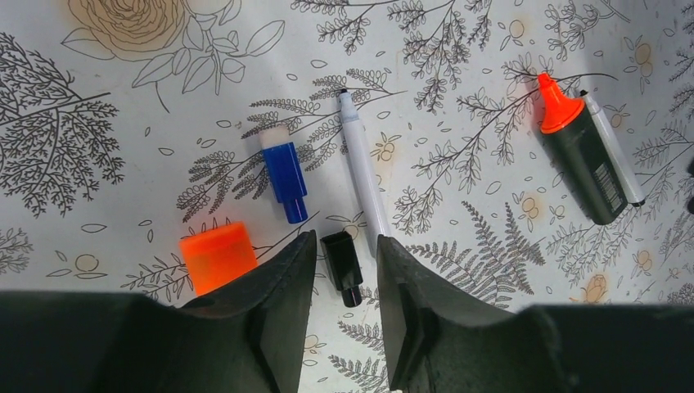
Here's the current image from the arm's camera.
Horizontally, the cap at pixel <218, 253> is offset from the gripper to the left.
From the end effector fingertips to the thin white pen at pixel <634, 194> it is 0.188 m.
